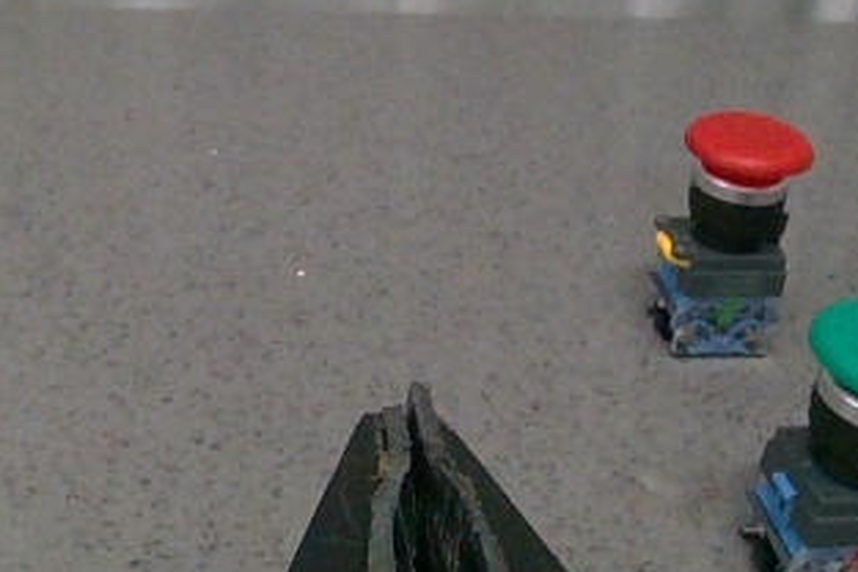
Prompt: With the wrist camera held in place, toward which side should the red-capped button be moved to centre it horizontally in the image?
Response: Left.

Prompt: So the gripper opens to 70 millimetres. Is the red-capped button too wide for it?
Response: Nope.

